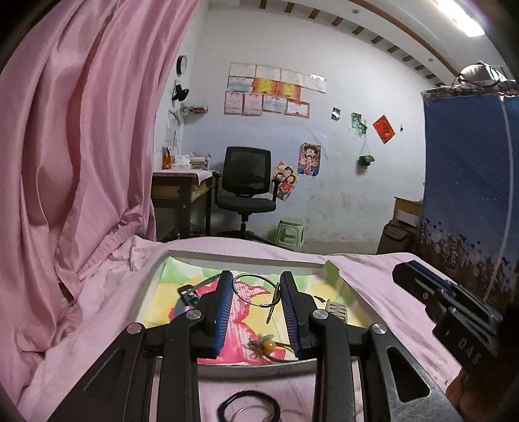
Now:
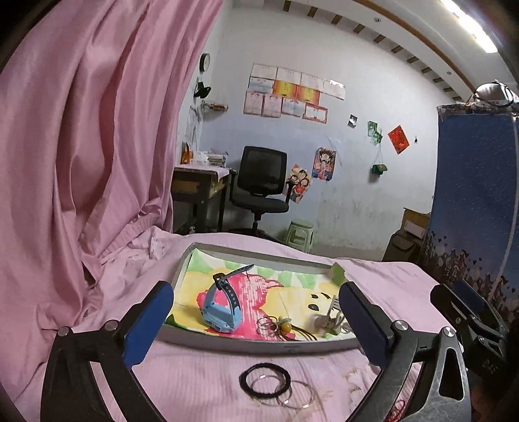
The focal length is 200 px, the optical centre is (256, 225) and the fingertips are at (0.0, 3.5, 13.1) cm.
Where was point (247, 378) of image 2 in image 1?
[226, 410]
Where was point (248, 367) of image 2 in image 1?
[228, 397]
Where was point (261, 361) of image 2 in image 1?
[244, 388]
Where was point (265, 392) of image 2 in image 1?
out of view
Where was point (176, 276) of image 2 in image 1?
[144, 289]
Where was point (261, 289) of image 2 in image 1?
[243, 298]
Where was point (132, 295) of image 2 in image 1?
[103, 312]
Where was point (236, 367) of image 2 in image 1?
[214, 398]
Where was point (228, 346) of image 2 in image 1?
[204, 373]
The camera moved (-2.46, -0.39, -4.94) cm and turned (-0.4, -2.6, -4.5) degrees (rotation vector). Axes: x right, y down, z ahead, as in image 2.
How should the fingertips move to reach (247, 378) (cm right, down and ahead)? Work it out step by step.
In image 1: (226, 410)
Lens distortion: too large to triangulate
Depth: about 17.4 cm
Right of the camera: about -1.0 cm
Down from the camera: about 16.8 cm
From the fingertips = (right, down, depth) - fingertips = (-1.0, 16.8, 17.4) - (0.0, 3.5, 13.1) = (-1.0, 13.3, 4.3) cm
Between the fingers? no
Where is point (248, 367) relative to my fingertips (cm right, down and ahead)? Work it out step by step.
In image 1: (228, 397)
Lens distortion: too large to triangulate
Depth: about 19.0 cm
Right of the camera: about -0.9 cm
Down from the camera: about 16.5 cm
From the fingertips = (right, down, depth) - fingertips = (-0.9, 16.5, 19.0) - (0.0, 3.5, 13.1) = (-0.9, 13.0, 5.9) cm
Between the fingers? no
